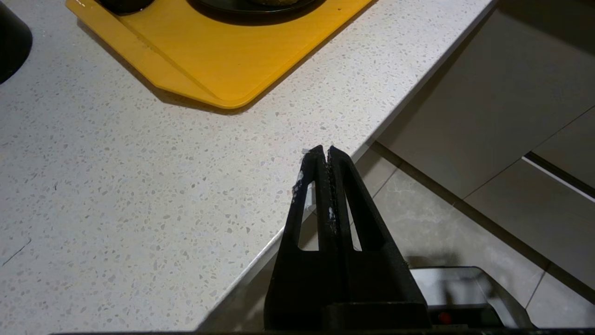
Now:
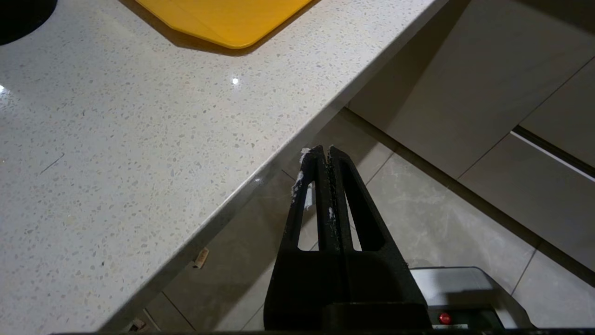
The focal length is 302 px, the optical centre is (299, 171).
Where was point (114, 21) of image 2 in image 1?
[93, 70]
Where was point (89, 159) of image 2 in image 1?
[61, 247]
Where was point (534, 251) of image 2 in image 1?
[543, 273]
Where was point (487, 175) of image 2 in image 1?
[495, 197]
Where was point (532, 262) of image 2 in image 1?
[540, 285]
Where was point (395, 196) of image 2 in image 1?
[398, 214]
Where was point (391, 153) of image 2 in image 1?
[395, 169]
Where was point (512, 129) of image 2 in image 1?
[524, 155]
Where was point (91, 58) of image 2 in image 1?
[67, 117]
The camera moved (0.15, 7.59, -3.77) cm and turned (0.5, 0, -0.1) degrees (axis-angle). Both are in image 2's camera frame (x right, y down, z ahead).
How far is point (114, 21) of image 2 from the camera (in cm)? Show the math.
Match in image 1: (93, 70)
Lens distortion: small
Corrected for the turn = (93, 70) rotated by (-0.5, 0, 0.1) degrees = (94, 73)
Parallax in y = 73 - 21 = 52 px
Pixels from centre = 73 - 171 = -98 px
Depth = (focal length * move down - pixels from centre * move ahead) / parallax = (302 * 7.59 - (-98) * (-3.77)) / 52 = (2292.18 - 369.46) / 52 = 1922.72 / 52 = 37.0 cm
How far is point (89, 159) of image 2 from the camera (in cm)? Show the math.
Match in image 1: (61, 247)
Lens distortion: small
Corrected for the turn = (61, 247) rotated by (-0.5, 0, 0.1) degrees = (60, 249)
Parallax in y = 249 - 159 = 90 px
Pixels from centre = 249 - 171 = 78 px
Depth = (focal length * move down - pixels from centre * move ahead) / parallax = (302 * 7.59 - 78 * (-3.77)) / 90 = (2292.18 - (-294.06)) / 90 = 2586.24 / 90 = 28.7 cm
